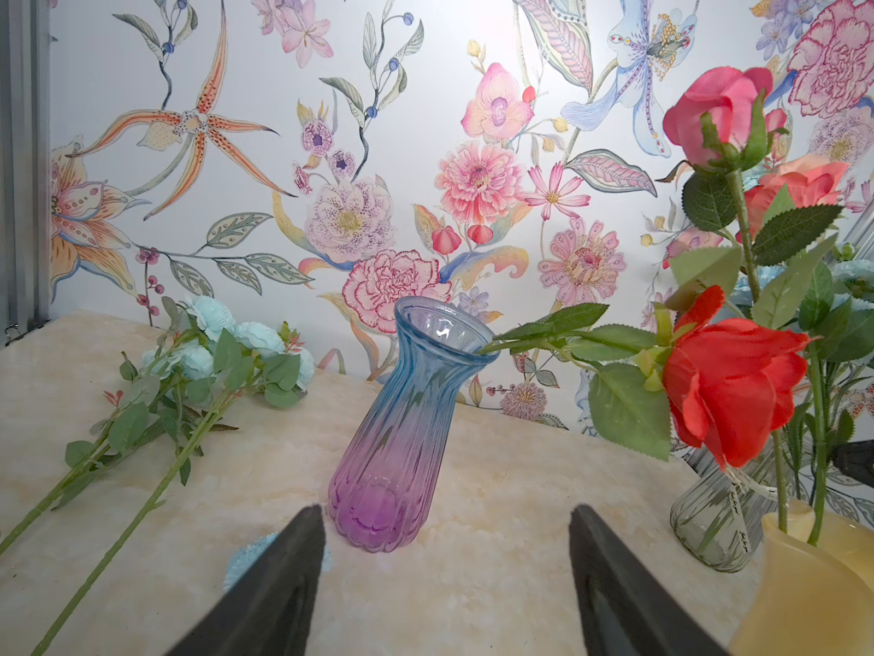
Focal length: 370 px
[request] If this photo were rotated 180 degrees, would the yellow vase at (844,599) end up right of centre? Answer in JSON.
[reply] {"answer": "no"}
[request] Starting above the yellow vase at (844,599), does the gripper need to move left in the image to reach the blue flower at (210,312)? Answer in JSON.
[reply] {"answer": "yes"}
